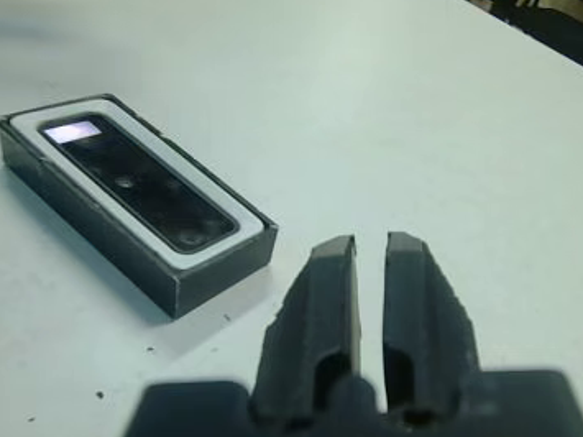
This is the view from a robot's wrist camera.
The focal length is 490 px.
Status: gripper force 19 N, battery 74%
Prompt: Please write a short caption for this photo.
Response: Gripper near a boxed item on a table

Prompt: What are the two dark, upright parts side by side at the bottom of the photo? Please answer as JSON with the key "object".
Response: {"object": "gripper fingers"}

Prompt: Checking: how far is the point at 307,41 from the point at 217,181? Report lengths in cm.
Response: 23.3

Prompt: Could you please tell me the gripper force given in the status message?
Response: 19 N

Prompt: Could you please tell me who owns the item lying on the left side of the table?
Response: I can't tell who owns it from the photo.

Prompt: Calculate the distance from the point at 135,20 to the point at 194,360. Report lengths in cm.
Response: 26.8

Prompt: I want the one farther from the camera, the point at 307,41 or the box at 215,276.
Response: point at 307,41

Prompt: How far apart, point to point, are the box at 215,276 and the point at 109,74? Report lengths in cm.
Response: 16.6

